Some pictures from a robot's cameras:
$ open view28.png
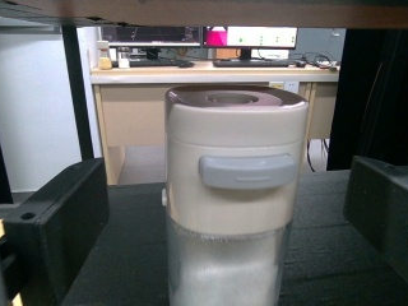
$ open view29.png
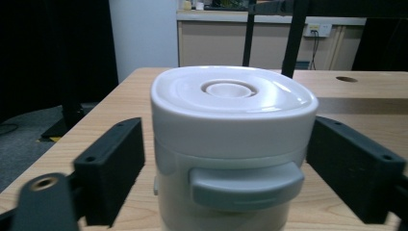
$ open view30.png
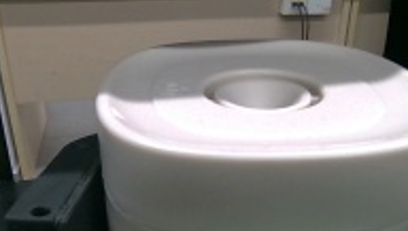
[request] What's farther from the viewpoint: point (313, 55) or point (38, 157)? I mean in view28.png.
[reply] Point (313, 55).
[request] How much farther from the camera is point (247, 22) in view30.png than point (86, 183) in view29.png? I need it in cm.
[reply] 156 centimeters.
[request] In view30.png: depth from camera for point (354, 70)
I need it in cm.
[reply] 9 centimeters.
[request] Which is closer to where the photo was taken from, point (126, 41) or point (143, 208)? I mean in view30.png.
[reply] Point (143, 208).
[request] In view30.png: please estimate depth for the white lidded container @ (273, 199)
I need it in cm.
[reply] 6 centimeters.
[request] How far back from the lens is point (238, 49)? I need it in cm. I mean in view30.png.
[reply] 10 centimeters.
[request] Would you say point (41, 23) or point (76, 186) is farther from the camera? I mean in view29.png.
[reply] Point (41, 23).
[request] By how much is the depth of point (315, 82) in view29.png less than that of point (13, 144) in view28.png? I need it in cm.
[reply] 97 centimeters.
